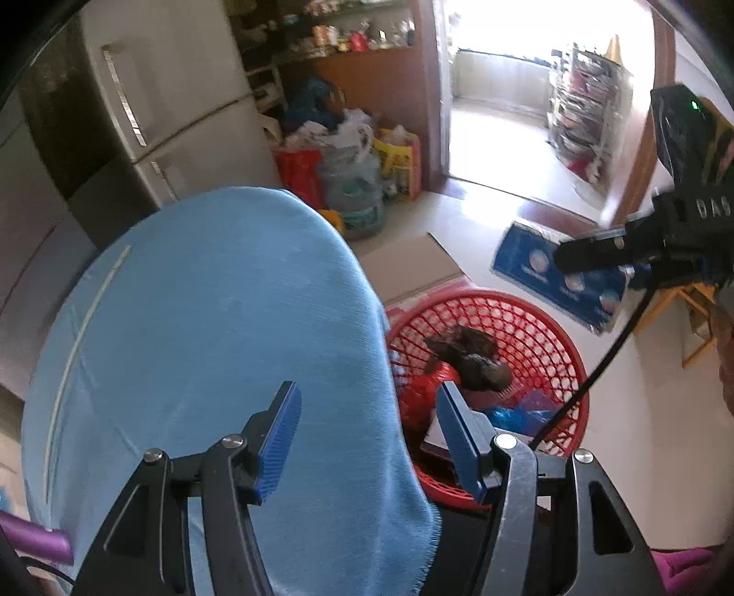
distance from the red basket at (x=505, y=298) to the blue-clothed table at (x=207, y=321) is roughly 361 millimetres
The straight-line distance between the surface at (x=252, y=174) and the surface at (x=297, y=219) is 786 millimetres.
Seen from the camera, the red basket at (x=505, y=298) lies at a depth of 319 millimetres.
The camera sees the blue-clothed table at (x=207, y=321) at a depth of 296 millimetres.
